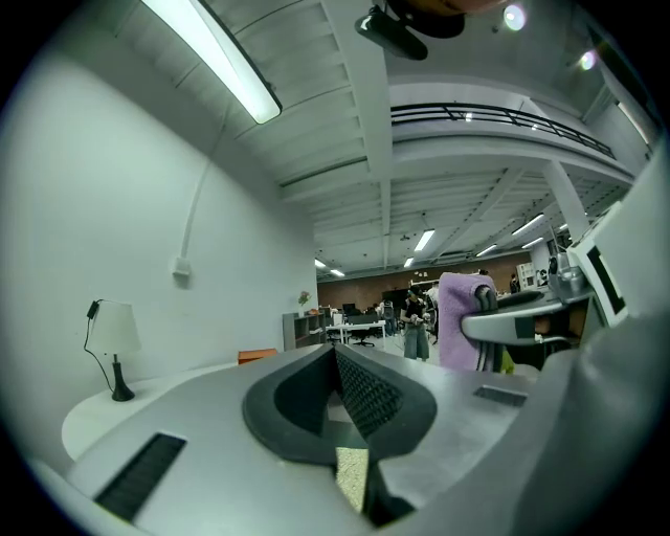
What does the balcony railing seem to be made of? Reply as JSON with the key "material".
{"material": "metal"}

Who's closer to the camera, the point at <286, 326> or the cloth located at <456, 317>?
cloth located at <456, 317>

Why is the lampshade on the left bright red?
It's white, not red.

quick q: the point at <474, 313> farther from cam than the point at <440, 154>?
no

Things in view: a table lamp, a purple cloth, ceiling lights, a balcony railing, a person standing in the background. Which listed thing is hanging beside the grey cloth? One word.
Cloth

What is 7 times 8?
Seven times eight is 56.

Guess how far the point at <352, 330> is from the lens. Report lengths in m. Just the number.
4.26

